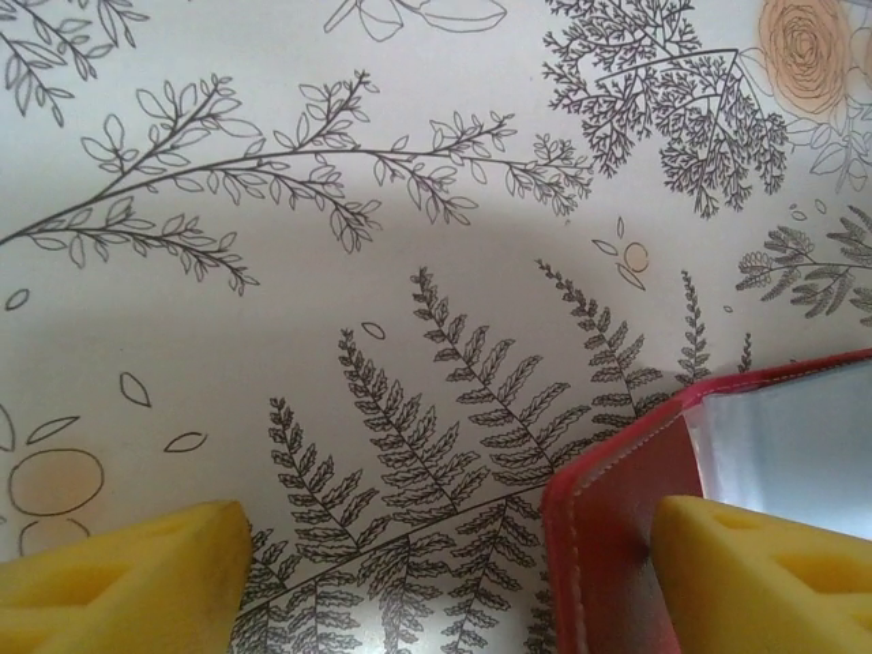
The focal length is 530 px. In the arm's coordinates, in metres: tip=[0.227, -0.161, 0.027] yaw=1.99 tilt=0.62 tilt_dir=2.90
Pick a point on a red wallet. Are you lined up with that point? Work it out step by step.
Red wallet: pixel (601, 500)
Going straight down, the gripper lands at: (419, 498)
Offset right in the picture ≈ 0.021 m
Offset up in the picture ≈ 0.005 m
Picture right, in the arm's axes = (cos(yaw), sin(yaw)) = (cos(1.99), sin(1.99)) = (-0.407, 0.913)
Picture up, in the arm's axes = (-sin(yaw), cos(yaw)) = (-0.913, -0.407)
Move = offset right × picture right + offset up × picture up = 0.021 × (-0.407, 0.913) + 0.005 × (-0.913, -0.407) = (-0.013, 0.017) m
Target = tip + move = (0.227, -0.161) + (-0.013, 0.017) = (0.214, -0.144) m
Distance to move = √((-0.013)² + 0.017²) = 0.021 m
Lined up (within 0.02 m)? 0.021 ≥ 0.02, so no
